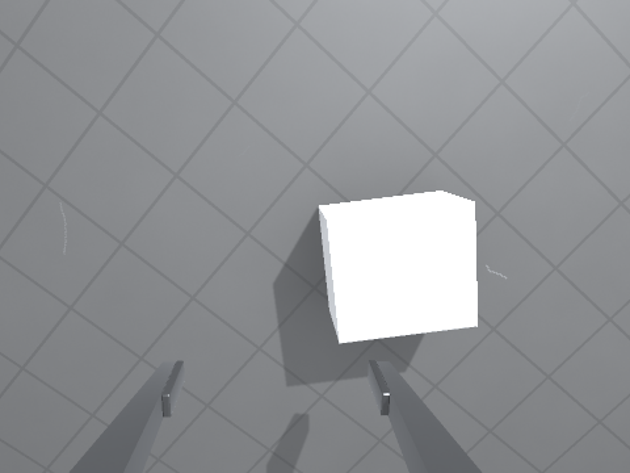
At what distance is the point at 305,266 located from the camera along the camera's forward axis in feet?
0.584

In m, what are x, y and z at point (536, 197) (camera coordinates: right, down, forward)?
(0.089, -0.016, 0.180)

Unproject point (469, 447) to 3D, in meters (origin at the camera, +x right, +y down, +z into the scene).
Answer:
(0.071, 0.097, 0.205)

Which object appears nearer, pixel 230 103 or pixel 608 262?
pixel 230 103

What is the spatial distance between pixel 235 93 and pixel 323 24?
0.041 metres

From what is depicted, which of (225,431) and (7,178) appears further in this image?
(225,431)

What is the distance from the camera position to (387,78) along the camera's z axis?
164mm

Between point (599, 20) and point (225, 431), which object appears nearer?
point (599, 20)

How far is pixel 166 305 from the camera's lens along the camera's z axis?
17.7 centimetres

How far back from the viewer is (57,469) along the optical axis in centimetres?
19.0

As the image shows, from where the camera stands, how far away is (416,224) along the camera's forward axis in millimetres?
145

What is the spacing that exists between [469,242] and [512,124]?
2.25 inches

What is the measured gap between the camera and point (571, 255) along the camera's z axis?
0.187 meters

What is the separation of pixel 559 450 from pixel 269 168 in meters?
0.187

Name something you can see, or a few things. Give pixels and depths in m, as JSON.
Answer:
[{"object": "block", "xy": [400, 266], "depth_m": 0.148}]

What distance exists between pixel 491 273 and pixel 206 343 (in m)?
0.124

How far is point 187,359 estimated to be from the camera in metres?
0.183

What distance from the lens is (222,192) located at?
0.168 m
